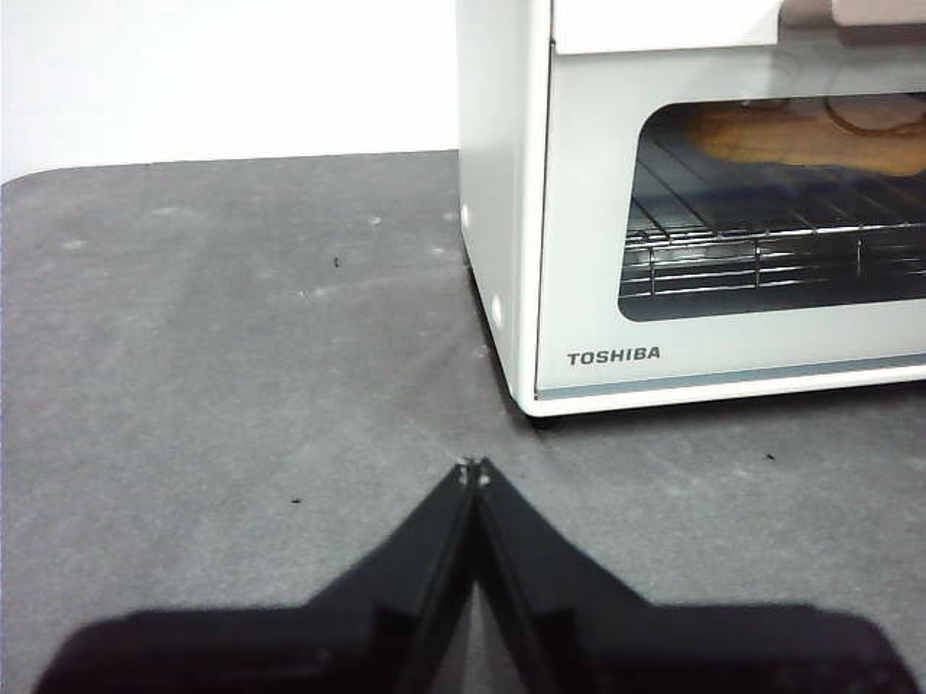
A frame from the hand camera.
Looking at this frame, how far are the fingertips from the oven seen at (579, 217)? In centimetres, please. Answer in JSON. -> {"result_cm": 14.4}
